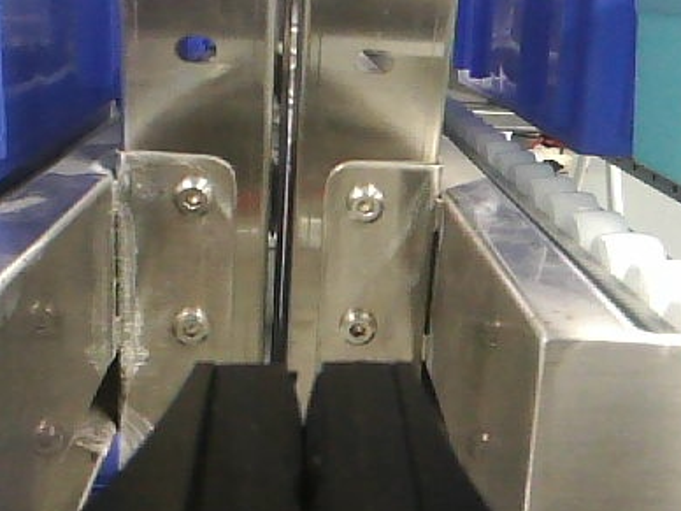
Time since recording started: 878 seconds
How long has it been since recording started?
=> It has been 878 seconds since recording started.
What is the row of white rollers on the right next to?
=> The white rollers are next to a metal rail, running along its side.
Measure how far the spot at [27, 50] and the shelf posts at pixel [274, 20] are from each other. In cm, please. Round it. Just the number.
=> 13
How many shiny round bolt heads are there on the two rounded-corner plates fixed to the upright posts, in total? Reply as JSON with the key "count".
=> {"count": 4}
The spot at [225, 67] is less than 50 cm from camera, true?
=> yes
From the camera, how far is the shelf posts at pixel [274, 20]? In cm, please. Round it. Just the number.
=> 26
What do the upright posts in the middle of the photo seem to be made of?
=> They seem to be made of bare, shiny metal, such as steel.
